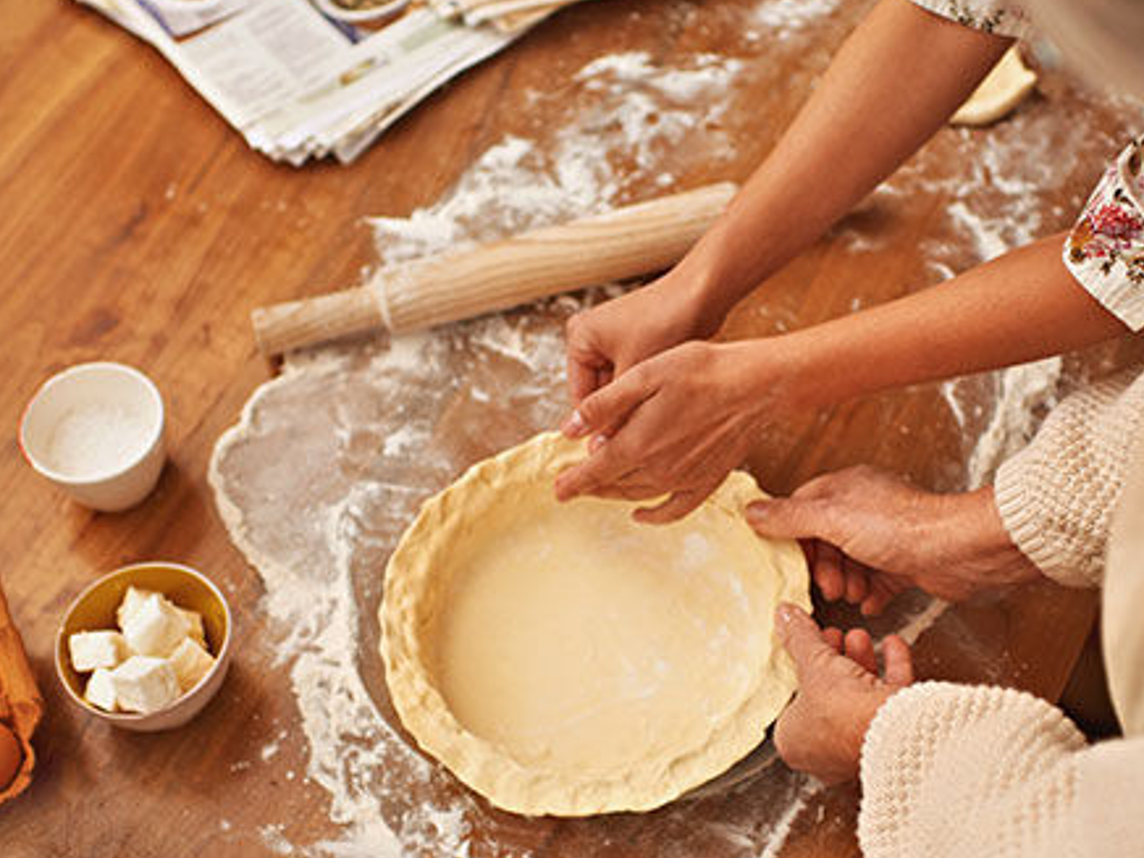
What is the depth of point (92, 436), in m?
1.34
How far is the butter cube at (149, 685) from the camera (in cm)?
117.9
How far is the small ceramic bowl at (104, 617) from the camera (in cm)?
122.9
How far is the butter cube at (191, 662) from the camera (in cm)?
121.1
